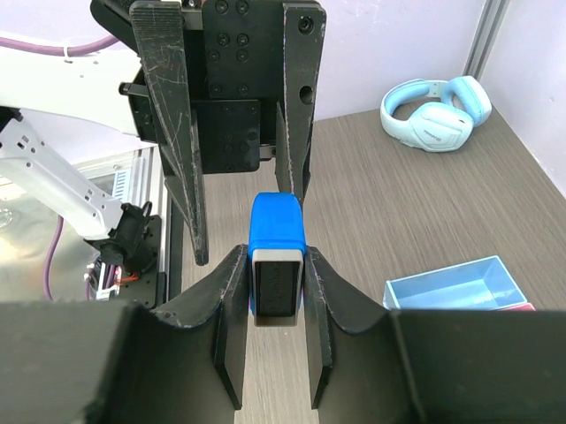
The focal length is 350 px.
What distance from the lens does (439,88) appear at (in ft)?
2.508

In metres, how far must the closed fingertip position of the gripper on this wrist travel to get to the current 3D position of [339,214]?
0.518

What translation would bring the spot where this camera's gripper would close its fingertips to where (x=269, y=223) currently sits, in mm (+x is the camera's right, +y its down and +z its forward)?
(-3, -13, -13)

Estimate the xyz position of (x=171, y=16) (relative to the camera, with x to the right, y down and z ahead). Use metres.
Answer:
(-0.052, -0.090, 0.157)

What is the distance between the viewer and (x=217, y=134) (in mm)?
213

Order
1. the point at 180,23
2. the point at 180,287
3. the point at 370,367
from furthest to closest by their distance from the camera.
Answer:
1. the point at 180,287
2. the point at 180,23
3. the point at 370,367

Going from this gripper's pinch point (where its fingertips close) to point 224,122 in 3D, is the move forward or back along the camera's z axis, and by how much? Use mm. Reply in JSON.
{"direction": "forward", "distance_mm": 59}

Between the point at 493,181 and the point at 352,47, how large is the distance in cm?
38.0

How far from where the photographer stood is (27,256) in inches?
27.56

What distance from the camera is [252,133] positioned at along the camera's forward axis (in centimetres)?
21.7

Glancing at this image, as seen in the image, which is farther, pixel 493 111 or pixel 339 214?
pixel 493 111

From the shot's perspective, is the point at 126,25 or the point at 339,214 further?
the point at 339,214

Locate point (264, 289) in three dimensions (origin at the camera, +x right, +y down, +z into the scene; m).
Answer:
(-0.007, 0.029, 0.129)

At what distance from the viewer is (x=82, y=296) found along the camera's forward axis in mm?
635

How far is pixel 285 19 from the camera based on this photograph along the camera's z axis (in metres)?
0.168

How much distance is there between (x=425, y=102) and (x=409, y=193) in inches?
10.37

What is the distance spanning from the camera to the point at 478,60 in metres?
0.748

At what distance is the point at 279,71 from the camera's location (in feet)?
0.636

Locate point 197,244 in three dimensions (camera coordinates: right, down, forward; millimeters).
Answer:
(-42, 16, 168)

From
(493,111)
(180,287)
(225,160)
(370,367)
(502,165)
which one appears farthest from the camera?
(493,111)

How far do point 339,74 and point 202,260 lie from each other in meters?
0.677

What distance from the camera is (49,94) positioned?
0.306 m

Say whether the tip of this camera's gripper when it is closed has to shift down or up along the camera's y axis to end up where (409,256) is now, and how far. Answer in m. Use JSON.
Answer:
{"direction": "down", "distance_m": 0.059}

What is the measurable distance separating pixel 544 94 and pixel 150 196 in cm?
78.7

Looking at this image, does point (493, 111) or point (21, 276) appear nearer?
point (21, 276)

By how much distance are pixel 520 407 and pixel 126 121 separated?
0.343 metres

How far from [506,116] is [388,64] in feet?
0.890
